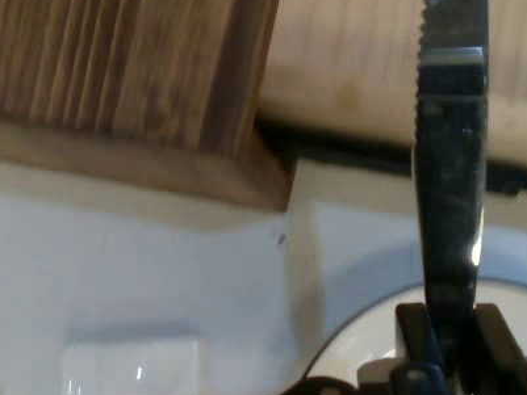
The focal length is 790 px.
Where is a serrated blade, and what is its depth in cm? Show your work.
Position in the image: (450, 154)
Opposite edges: (416, 114), (485, 116)
Apparent size = sqrt((485 - 416)**2 + (116 - 114)**2) = 69 px
True size ~ 1.3 cm
Distance = focal length * true size / apparent size = 790 * 1.3 / 69 = 14.9 cm
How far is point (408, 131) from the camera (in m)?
0.315
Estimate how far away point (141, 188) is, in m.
0.433
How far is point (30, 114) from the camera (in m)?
0.302
